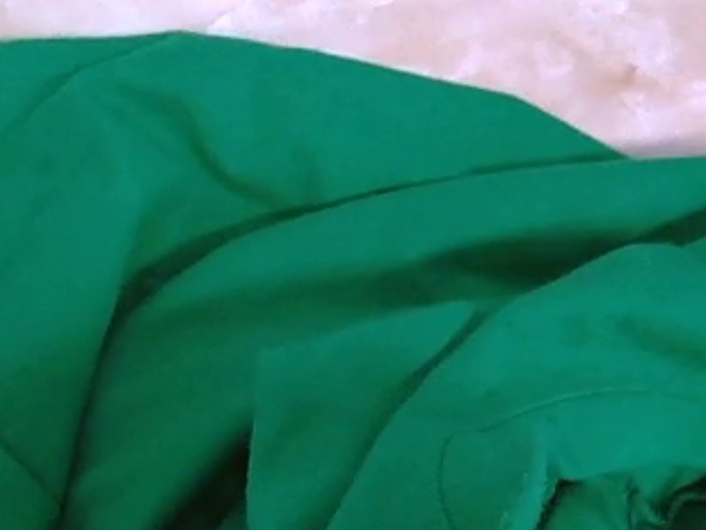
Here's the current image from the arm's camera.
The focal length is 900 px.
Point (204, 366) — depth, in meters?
about 0.239 m
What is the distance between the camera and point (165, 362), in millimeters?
about 243 mm
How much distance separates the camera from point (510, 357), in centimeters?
about 20.0 cm
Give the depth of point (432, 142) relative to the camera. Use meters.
about 0.292 m
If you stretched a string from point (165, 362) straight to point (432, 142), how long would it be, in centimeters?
about 11.1 cm
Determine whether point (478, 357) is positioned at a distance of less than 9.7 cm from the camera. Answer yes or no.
no
